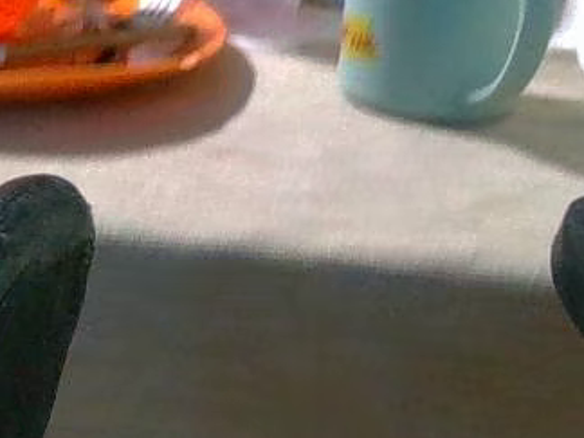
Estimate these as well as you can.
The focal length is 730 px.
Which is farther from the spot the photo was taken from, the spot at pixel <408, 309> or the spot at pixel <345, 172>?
the spot at pixel <345, 172>

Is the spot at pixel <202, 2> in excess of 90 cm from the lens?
no

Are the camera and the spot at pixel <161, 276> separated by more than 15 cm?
yes

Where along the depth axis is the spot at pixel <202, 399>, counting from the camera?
around 21.5 cm

